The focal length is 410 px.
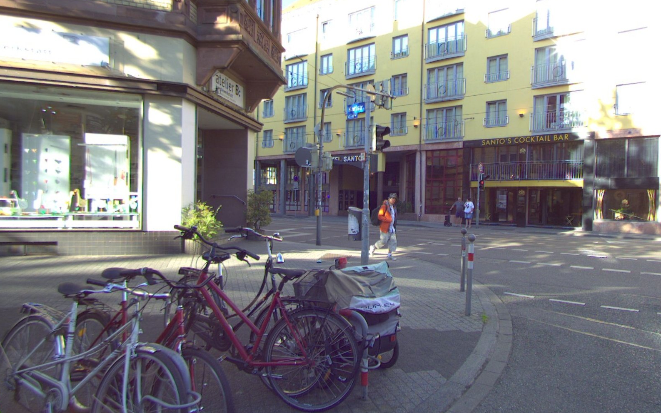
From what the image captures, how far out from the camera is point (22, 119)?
507 inches

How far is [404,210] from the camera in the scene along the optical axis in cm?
3172

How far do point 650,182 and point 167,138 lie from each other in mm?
22955

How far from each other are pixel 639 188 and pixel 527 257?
19.1m

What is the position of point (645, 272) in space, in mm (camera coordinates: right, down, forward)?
(6531, 1308, 8277)

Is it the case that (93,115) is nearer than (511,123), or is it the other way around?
(93,115)

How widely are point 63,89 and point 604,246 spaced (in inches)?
614

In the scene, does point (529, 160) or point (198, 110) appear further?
point (529, 160)

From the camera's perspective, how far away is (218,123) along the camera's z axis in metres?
11.7

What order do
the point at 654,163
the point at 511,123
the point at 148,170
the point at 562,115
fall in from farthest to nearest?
the point at 511,123 > the point at 562,115 > the point at 654,163 > the point at 148,170

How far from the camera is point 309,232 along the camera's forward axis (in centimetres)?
1797

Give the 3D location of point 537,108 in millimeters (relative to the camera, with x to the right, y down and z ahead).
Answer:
(12199, -5521, 23773)

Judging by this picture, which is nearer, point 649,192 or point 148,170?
point 148,170

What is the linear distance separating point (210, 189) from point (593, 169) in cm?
2018

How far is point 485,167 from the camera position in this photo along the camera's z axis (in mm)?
26056

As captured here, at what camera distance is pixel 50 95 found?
8475mm

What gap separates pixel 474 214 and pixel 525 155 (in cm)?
484

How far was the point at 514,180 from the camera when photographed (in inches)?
952

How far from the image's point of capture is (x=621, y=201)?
24309 millimetres

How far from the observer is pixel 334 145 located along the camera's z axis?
33.6m

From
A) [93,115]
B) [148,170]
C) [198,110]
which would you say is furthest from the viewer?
[93,115]

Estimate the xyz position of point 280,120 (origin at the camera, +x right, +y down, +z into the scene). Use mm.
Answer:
(-4511, -7483, 37600)

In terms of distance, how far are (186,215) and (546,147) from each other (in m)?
22.0
